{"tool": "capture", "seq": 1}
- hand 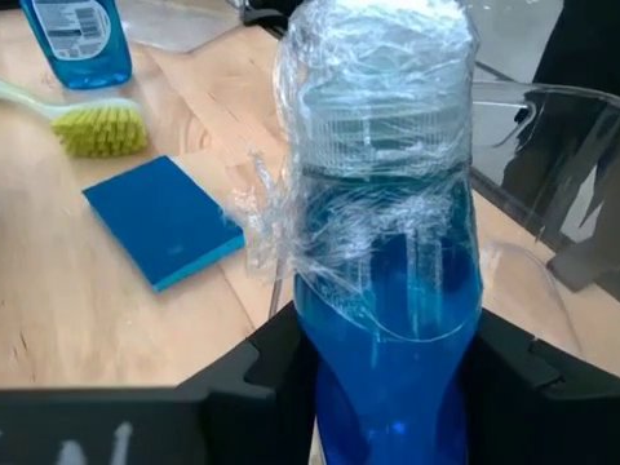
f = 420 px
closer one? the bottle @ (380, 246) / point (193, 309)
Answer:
the bottle @ (380, 246)
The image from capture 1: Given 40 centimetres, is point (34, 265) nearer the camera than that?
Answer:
yes
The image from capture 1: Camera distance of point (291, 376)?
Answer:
6.8 centimetres
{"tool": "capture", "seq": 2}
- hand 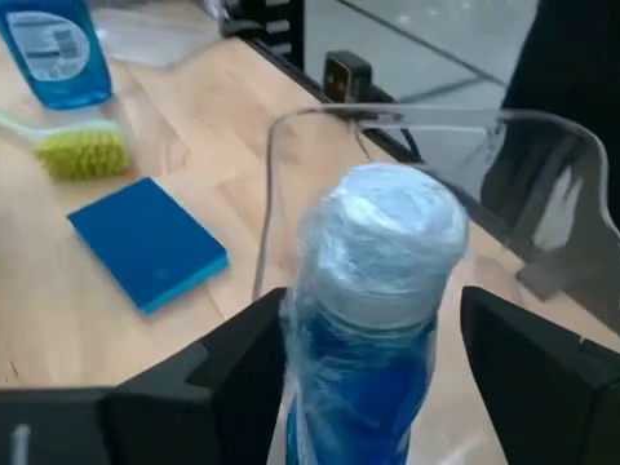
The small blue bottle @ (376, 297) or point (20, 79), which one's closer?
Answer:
the small blue bottle @ (376, 297)
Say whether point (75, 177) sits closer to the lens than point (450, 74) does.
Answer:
yes
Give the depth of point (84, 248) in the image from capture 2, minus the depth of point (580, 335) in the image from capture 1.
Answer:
7.4 centimetres
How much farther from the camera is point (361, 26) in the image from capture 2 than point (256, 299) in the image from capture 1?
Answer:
269.1 centimetres
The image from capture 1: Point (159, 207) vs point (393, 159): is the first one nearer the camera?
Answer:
no
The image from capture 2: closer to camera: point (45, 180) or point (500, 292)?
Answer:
point (500, 292)
